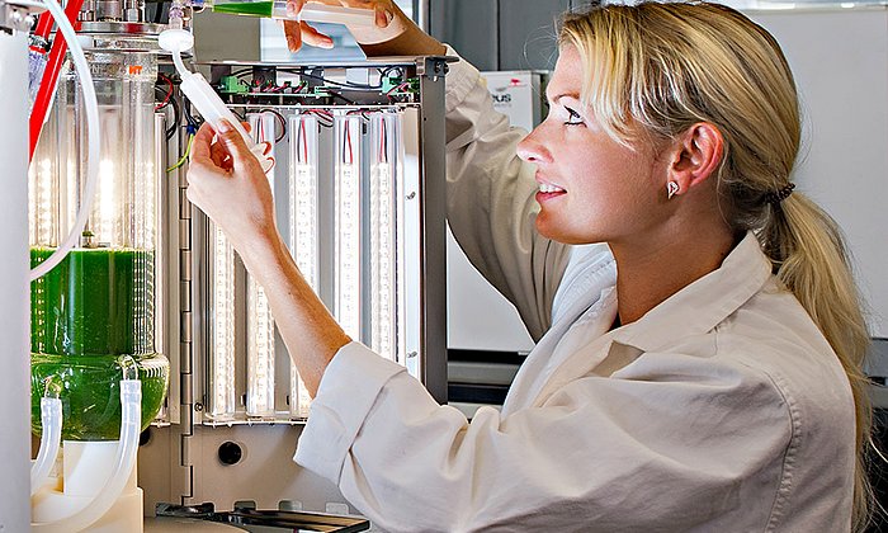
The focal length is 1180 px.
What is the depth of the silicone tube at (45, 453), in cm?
110.6
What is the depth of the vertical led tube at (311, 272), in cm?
137.1
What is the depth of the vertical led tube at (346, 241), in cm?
137.1
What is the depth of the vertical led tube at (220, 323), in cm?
135.8
